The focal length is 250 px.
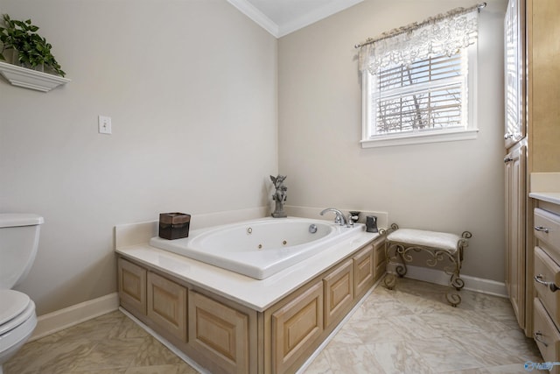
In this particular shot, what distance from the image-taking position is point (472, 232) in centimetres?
202

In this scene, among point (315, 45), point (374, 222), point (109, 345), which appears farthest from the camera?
point (315, 45)

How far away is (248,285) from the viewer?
114cm

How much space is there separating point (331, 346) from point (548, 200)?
1.21m

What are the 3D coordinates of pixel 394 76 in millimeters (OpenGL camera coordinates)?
(1099, 1061, -2389)

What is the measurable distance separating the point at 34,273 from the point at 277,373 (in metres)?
1.50

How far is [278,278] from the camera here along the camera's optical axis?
120 cm

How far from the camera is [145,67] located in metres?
1.91

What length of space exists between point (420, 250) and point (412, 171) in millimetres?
712

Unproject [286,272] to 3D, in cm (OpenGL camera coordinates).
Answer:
(3, -44, -128)

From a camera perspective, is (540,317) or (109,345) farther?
(109,345)

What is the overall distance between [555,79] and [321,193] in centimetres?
191

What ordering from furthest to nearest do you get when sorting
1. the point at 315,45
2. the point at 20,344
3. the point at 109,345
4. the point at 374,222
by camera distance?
1. the point at 315,45
2. the point at 374,222
3. the point at 109,345
4. the point at 20,344

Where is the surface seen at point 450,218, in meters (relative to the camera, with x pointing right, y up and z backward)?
(1.43, -0.27, -2.09)

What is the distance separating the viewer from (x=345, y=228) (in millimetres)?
2158

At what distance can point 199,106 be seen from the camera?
2.26 metres

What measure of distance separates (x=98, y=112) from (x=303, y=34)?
2.32 metres

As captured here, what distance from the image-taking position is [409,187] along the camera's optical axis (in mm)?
2264

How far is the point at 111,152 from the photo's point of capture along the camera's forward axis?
1731 mm

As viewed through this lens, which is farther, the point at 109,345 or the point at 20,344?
the point at 109,345

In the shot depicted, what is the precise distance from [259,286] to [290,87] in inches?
99.8

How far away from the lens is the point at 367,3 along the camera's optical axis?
2459mm

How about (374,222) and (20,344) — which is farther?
(374,222)
